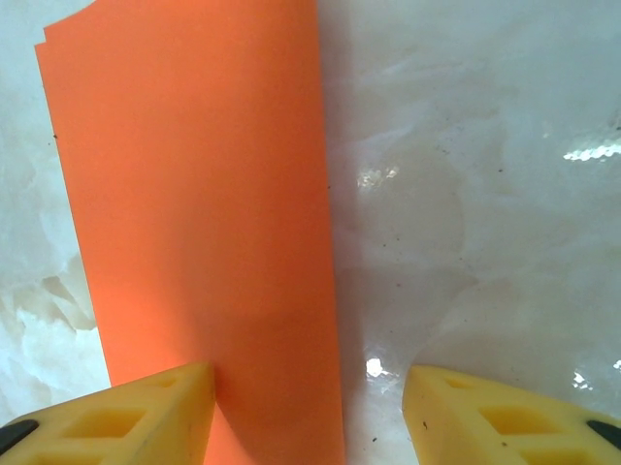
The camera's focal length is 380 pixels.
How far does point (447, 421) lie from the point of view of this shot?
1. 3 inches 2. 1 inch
1
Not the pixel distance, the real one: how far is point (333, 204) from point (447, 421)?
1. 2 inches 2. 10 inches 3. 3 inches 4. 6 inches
1
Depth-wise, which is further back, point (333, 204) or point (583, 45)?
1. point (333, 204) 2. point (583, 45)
1
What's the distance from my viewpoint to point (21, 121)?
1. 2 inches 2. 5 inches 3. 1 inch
2
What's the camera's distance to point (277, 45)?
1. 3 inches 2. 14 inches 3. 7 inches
1
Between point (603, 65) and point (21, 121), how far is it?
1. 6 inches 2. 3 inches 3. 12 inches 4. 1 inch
1
